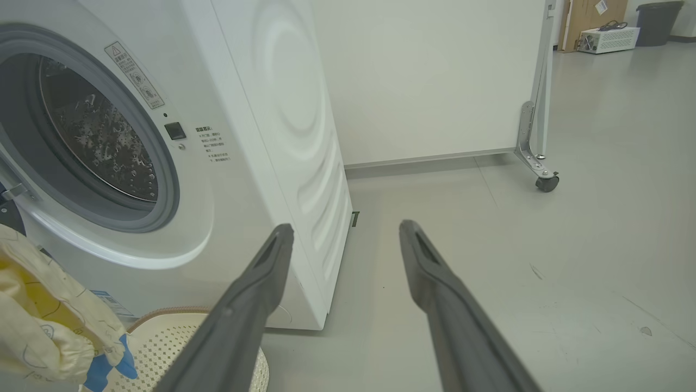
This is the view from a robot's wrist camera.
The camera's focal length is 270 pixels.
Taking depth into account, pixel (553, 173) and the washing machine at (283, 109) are 81.6 cm apart.
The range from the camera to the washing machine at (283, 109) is 43.4 cm.
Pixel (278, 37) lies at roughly 42.8 cm from the camera.
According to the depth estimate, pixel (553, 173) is 79.7 cm from the camera.
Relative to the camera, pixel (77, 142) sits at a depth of 50.4 cm.
